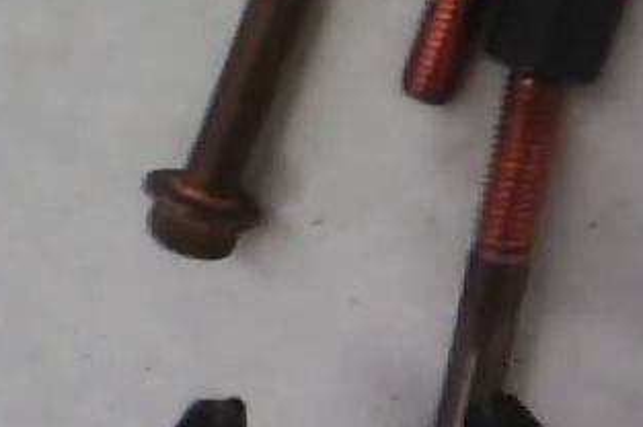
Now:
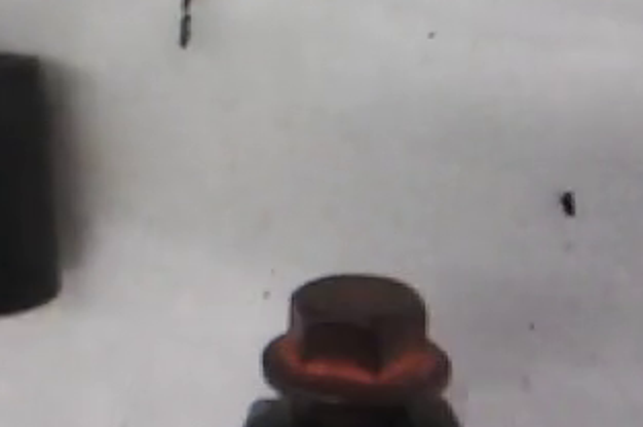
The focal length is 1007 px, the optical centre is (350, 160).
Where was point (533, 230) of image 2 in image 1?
out of view
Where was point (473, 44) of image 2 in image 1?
out of view
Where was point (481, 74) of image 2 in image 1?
out of view
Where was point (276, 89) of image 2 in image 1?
out of view
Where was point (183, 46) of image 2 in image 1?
out of view
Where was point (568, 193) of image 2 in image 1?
out of view
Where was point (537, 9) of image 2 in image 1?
out of view
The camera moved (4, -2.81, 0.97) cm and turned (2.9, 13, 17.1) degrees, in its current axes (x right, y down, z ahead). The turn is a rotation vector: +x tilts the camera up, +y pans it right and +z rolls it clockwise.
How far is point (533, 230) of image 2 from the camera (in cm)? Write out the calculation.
Match in image 1: out of view, so can't triangulate
Depth by eye ~ 14.8 cm
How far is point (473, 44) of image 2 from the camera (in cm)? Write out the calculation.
Match in image 1: out of view, so can't triangulate
Depth by eye ~ 14.1 cm
